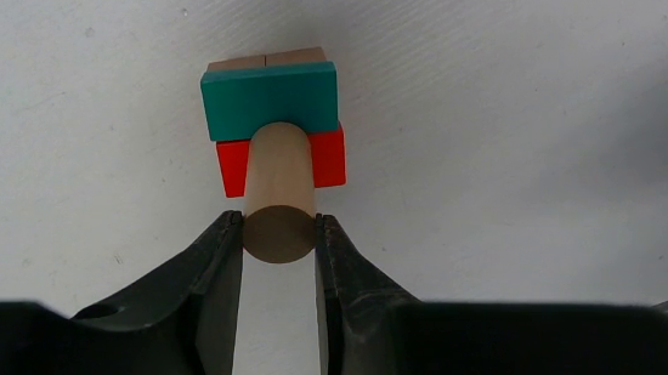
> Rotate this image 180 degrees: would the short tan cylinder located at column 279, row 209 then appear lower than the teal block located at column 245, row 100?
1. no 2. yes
1. no
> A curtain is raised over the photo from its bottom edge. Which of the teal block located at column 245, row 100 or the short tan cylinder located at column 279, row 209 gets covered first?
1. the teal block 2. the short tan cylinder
2. the short tan cylinder
